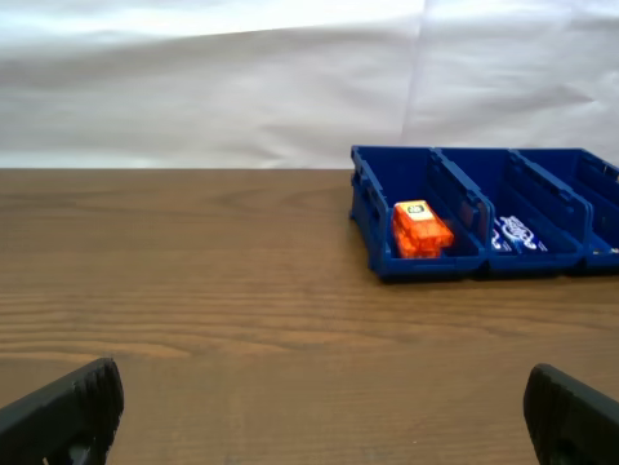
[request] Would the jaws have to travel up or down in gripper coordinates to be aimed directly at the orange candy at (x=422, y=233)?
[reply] down
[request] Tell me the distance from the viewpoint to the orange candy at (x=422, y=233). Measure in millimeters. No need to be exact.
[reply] 397 millimetres
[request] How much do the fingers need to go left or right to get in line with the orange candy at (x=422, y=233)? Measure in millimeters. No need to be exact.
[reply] 83 millimetres right
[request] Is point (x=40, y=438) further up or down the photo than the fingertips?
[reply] down
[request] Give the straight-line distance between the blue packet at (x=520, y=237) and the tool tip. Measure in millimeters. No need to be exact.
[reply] 375 millimetres
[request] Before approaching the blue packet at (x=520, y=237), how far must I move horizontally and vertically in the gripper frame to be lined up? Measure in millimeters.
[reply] 183 millimetres right; 112 millimetres down
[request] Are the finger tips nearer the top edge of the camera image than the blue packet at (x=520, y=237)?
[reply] no
